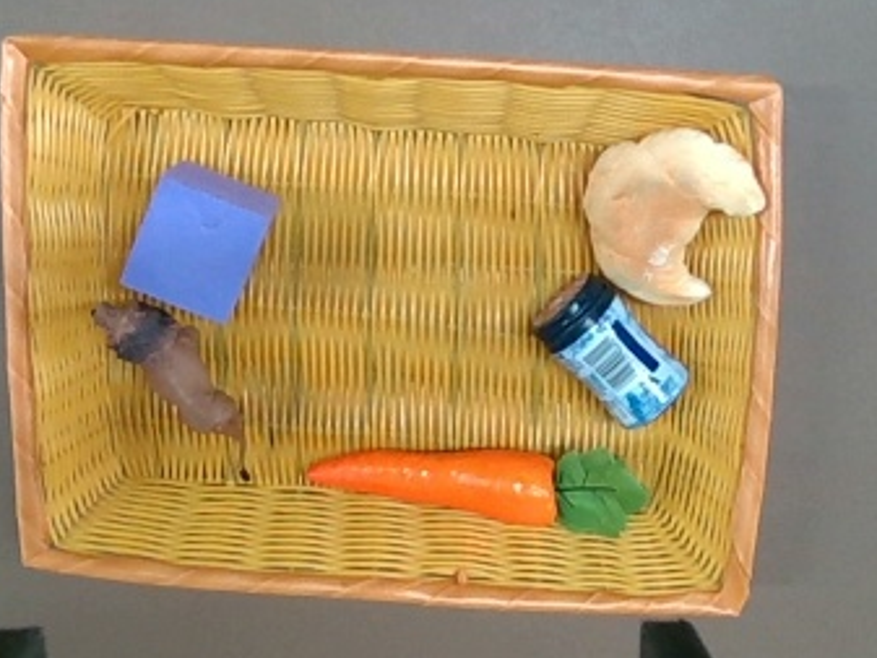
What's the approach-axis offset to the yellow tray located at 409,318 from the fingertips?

416 mm

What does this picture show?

It shows a woven basket seen from above, with a handful of assorted objects lying inside it.

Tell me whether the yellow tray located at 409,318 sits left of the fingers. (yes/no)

No

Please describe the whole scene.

A rectangular yellow wicker basket with an orange-brown rim sits on a plain grey surface. Inside are a purple block, a brown toy animal with a dark mane, an orange carrot with green leaves, a blue labelled jar with a dark lid, and a croissant. Two dark gripper tips show at the bottom edge of the picture.

